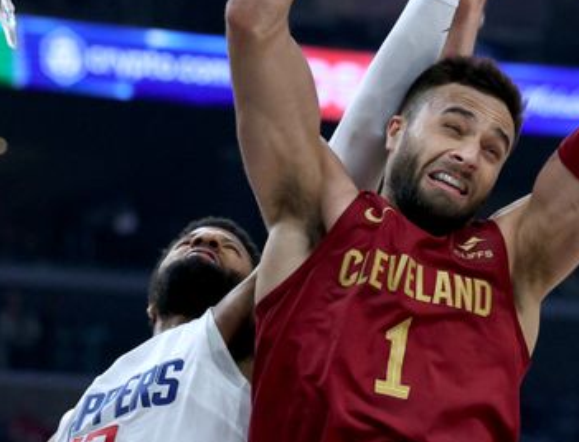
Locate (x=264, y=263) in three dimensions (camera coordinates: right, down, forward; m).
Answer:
(-0.04, 0.07, 3.31)

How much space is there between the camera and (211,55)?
763 inches

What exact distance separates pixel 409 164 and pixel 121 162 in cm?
2193

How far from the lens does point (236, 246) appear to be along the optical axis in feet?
13.0

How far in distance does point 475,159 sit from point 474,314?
0.27 m

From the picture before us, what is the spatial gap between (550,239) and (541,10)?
20.3 metres

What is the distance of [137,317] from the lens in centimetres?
2319

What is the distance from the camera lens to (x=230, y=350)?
3587 millimetres

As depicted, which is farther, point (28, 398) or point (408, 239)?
point (28, 398)

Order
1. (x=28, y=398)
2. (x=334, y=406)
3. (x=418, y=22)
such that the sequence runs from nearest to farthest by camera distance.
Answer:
(x=334, y=406) → (x=418, y=22) → (x=28, y=398)

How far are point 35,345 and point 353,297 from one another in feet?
61.7

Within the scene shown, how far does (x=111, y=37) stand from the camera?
62.6 ft

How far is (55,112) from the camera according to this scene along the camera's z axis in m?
23.4

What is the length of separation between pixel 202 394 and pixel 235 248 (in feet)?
1.55

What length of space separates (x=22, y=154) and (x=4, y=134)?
1.03m

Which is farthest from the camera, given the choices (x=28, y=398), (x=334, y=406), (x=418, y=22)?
(x=28, y=398)

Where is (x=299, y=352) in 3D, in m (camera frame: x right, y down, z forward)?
(0.02, 0.21, 3.21)

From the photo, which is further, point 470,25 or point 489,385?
point 470,25

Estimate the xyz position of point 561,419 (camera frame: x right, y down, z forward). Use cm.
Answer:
(316, 231, 2315)

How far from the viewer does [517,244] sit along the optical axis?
3.43 meters

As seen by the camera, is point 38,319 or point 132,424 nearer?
point 132,424

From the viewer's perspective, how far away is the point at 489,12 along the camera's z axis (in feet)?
76.1

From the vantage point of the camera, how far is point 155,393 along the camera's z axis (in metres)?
3.62
